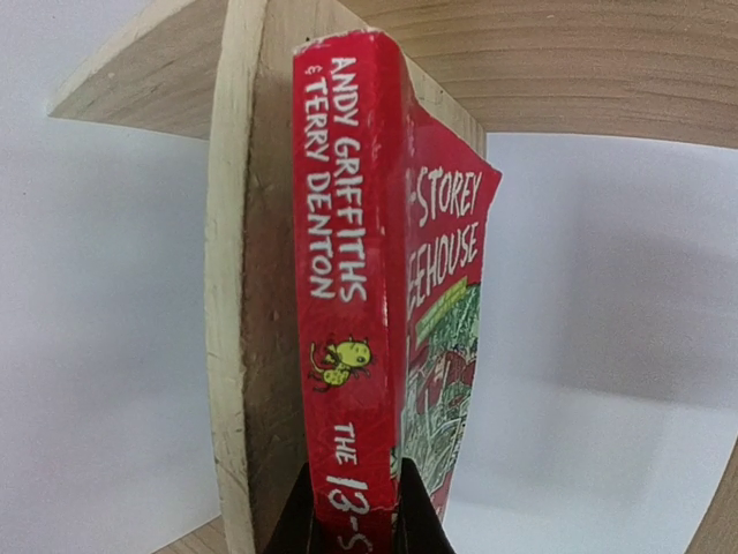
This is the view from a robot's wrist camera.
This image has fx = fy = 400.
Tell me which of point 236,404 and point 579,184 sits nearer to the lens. point 236,404
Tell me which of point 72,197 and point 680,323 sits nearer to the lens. point 72,197
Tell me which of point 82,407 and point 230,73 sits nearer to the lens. point 230,73
